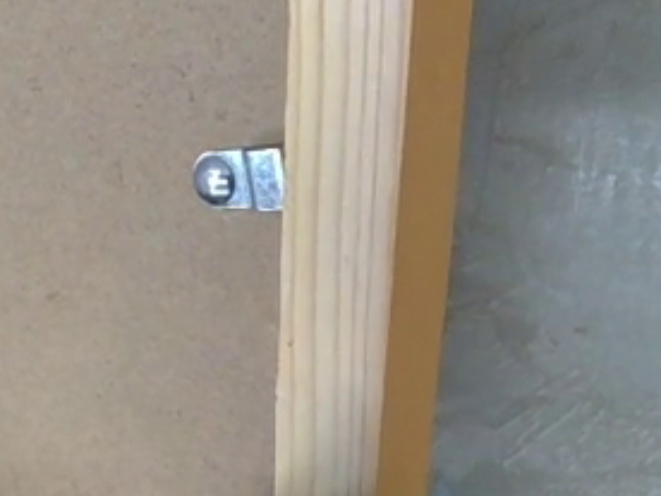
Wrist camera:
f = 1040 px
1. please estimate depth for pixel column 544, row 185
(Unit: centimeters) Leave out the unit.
22.6
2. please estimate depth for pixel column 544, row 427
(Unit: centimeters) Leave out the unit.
25.1
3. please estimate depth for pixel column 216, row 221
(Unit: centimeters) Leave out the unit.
15.4
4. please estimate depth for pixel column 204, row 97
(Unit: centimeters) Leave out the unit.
14.9
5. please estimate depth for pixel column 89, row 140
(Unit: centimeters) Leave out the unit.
16.1
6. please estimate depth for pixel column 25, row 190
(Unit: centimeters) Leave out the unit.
17.0
